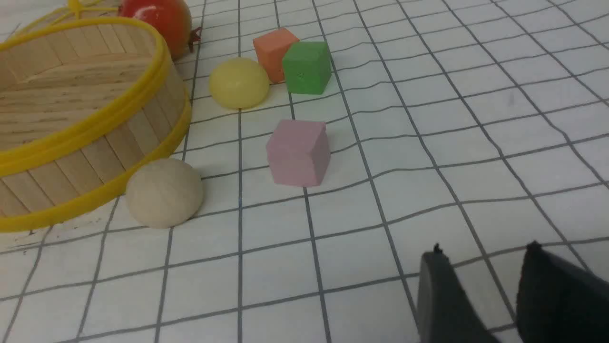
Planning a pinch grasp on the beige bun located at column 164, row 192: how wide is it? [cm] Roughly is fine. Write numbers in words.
five centimetres
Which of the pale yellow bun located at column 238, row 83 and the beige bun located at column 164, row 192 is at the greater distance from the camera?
the pale yellow bun
